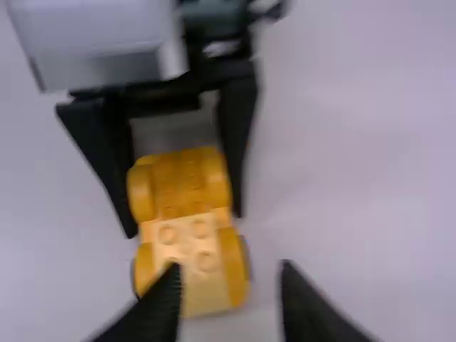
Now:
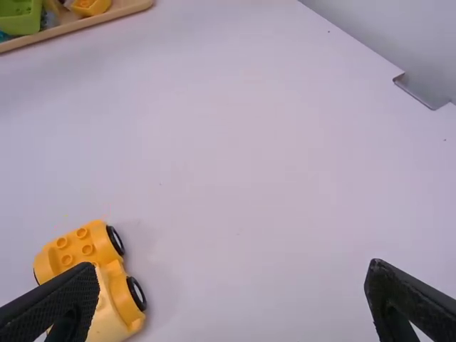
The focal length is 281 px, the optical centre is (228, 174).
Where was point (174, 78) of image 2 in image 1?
out of view
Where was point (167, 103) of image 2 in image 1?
[334, 12]
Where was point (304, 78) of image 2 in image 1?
out of view
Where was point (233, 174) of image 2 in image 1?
[408, 139]
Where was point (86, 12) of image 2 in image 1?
out of view
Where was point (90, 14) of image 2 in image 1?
out of view
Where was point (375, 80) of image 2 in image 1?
out of view
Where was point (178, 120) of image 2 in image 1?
[345, 39]
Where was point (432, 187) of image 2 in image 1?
out of view
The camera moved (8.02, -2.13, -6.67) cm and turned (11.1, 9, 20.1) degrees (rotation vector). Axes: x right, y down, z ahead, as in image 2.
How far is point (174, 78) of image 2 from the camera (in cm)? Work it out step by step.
In image 1: out of view, so can't triangulate
Depth ≈ 35.9 cm
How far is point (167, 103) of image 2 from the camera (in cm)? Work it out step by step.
In image 1: (334, 12)
Lens distortion: small
With the camera's turn undone = (334, 12) rotated by (-11.1, -9, -20.1) degrees = (235, 65)
Shift in x = 235 - 167 = 68 px
Pixels from centre = 235 - 228 = 7 px
Depth = (focal length · move right - pixels from centre · move ahead) / shift = (281 · 8.02 - 7 · (-6.67)) / 68 = (2253.62 - (-46.69)) / 68 = 2300.31 / 68 = 33.8 cm
